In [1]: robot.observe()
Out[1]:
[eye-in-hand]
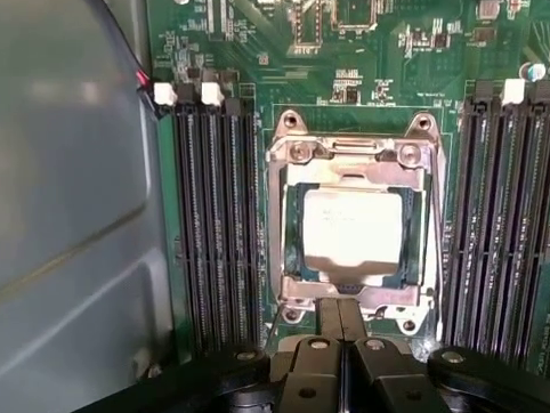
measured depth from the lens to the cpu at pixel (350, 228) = 19.4 centimeters
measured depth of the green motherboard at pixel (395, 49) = 17.5 centimeters
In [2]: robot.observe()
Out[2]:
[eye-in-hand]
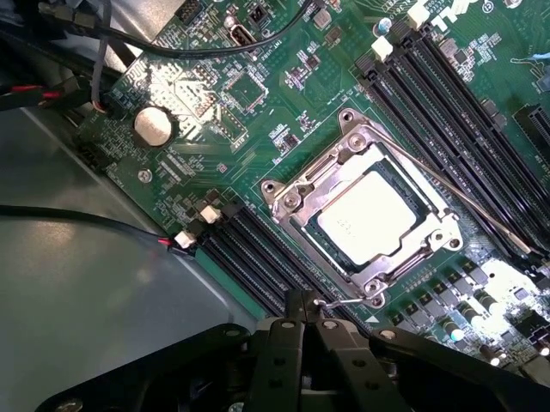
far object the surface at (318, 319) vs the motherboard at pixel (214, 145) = the motherboard at pixel (214, 145)
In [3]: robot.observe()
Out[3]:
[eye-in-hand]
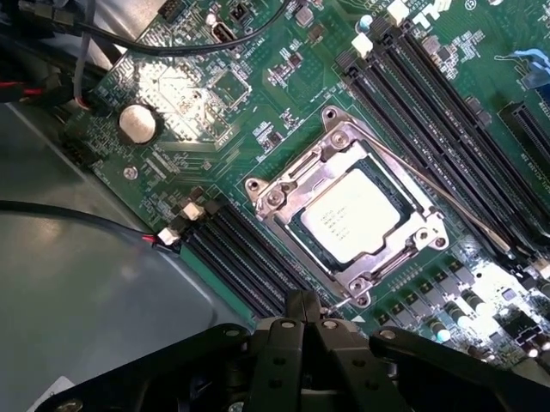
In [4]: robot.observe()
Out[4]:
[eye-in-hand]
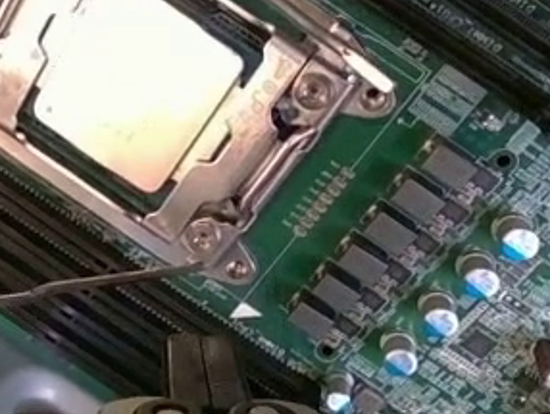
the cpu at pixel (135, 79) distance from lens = 17.4 centimeters
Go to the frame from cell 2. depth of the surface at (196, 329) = 19.8 centimeters
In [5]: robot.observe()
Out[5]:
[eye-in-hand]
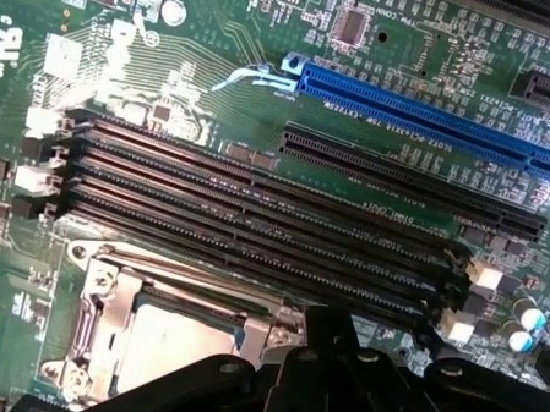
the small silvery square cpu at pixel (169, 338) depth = 18.1 centimeters
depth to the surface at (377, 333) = 17.9 centimeters
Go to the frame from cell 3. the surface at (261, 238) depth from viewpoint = 19.3 centimeters
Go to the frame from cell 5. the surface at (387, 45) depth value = 15.0 centimeters
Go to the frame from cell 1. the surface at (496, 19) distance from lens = 16.4 centimeters
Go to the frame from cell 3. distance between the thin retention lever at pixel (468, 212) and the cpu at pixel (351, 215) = 6.4 centimeters
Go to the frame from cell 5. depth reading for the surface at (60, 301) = 19.0 centimeters
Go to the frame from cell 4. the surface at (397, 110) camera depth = 17.9 centimeters
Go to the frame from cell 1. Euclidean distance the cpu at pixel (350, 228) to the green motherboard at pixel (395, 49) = 7.6 centimeters
